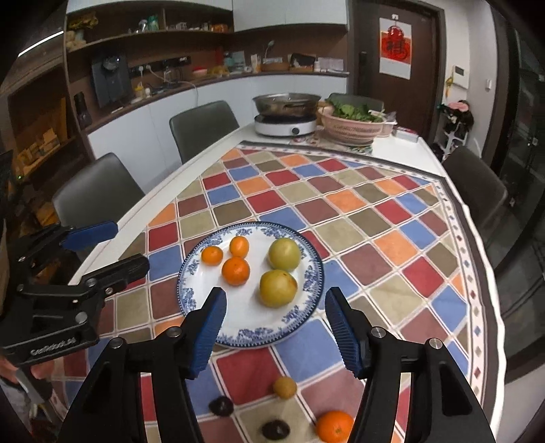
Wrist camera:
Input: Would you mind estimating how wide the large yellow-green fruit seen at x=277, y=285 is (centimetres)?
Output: 4.6 cm
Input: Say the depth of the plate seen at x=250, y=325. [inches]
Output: 9.7 in
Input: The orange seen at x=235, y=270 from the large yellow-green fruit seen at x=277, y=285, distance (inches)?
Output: 2.6 in
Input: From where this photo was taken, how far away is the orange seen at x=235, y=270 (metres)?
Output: 0.280 m
